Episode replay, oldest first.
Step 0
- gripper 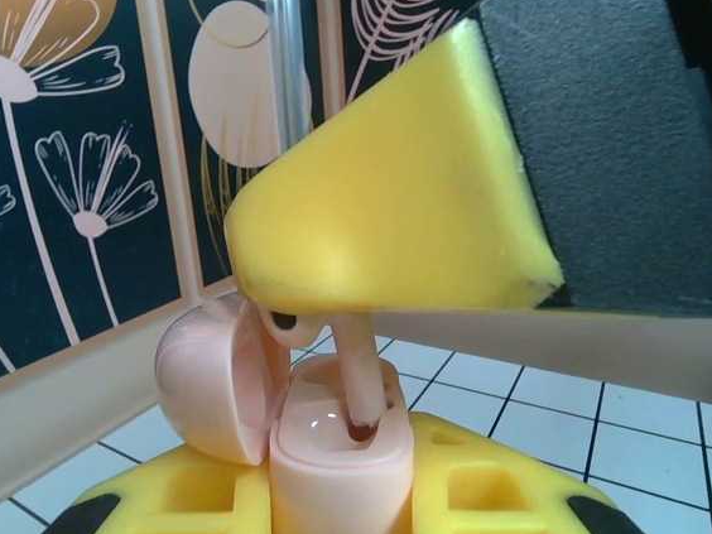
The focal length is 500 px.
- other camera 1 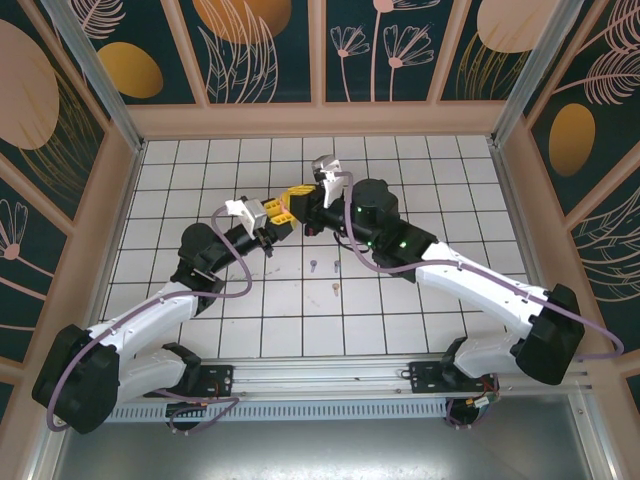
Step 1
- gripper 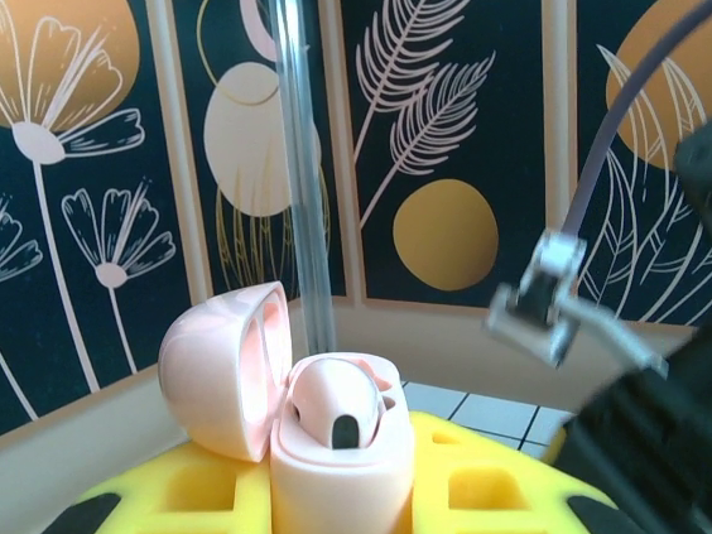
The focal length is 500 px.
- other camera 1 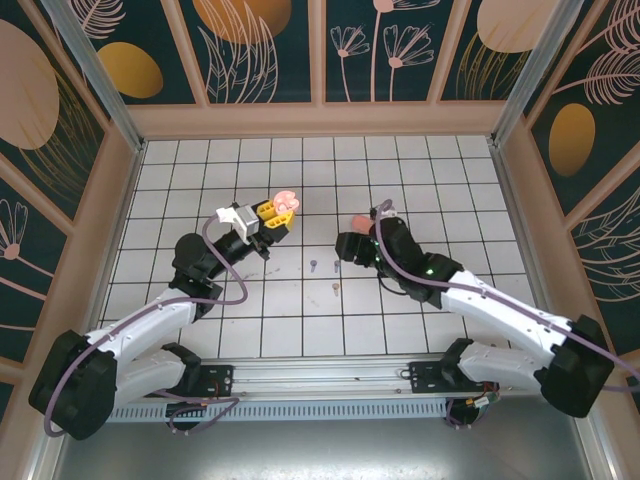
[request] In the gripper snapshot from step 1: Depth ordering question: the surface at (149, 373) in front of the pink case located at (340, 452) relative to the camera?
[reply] no
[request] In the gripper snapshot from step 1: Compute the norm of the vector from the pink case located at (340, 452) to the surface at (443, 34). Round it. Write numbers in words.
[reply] seventy-seven centimetres
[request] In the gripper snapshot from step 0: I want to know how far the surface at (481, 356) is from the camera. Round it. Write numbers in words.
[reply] seventy-seven centimetres
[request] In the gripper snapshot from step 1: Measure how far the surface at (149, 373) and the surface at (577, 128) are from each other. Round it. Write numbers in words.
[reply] sixty-six centimetres
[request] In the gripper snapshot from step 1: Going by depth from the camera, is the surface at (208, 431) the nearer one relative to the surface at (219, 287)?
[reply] yes
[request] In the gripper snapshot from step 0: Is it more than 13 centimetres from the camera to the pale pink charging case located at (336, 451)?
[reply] no
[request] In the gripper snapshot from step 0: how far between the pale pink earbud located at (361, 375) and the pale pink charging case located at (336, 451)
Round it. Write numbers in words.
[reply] one centimetre
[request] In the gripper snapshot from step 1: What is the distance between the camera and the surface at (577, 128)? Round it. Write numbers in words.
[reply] sixty-seven centimetres
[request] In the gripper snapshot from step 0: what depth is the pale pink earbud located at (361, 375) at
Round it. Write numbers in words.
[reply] seven centimetres
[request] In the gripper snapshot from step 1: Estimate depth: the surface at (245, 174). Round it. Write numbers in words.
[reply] eighty centimetres
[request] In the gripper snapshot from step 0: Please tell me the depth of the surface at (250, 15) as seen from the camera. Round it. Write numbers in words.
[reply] seventy-seven centimetres
